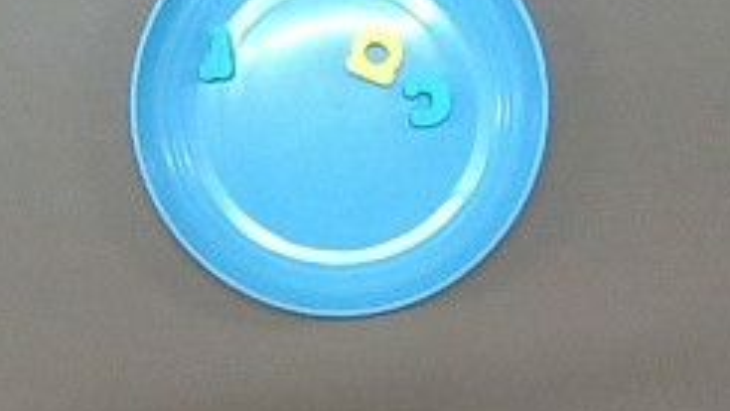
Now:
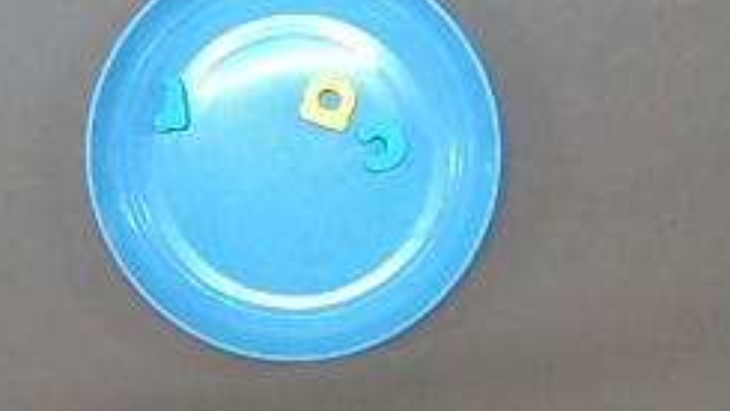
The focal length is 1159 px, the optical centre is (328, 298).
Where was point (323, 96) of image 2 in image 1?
[370, 50]
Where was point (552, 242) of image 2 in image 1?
[596, 205]
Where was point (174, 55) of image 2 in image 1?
[221, 4]
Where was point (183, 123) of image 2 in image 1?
[228, 73]
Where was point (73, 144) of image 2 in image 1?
[115, 91]
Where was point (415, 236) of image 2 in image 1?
[459, 194]
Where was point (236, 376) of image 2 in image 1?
[273, 332]
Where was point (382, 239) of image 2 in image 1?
[425, 196]
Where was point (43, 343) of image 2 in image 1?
[79, 293]
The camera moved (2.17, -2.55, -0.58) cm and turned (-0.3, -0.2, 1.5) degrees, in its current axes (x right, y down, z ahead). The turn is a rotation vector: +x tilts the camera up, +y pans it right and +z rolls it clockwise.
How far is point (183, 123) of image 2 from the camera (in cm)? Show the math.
Same point in image 1: (228, 73)
Lens distortion: small
Without the rotation = (228, 73) rotated by (0.3, 0.2, -1.5) degrees = (226, 69)
Parallax in y = 69 − 123 = -54 px
Pixels from centre = 69 − 298 = -229 px
Depth = (focal length × move down − pixels from centre × move ahead) / parallax = (1159 × (-2.55) − (-229) × (-0.58)) / (-54) = (-2955.45 − 132.82) / (-54) = -3088.27 / (-54) = 57.2 cm
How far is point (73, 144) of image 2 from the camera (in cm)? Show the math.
Same point in image 1: (115, 91)
Lens distortion: small
Without the rotation = (115, 91) rotated by (0.3, 0.2, -1.5) degrees = (114, 90)
Parallax in y = 90 − 144 = -54 px
Pixels from centre = 90 − 298 = -208 px
Depth = (focal length × move down − pixels from centre × move ahead) / parallax = (1159 × (-2.55) − (-208) × (-0.58)) / (-54) = (-2955.45 − 120.64) / (-54) = -3076.09 / (-54) = 57.0 cm
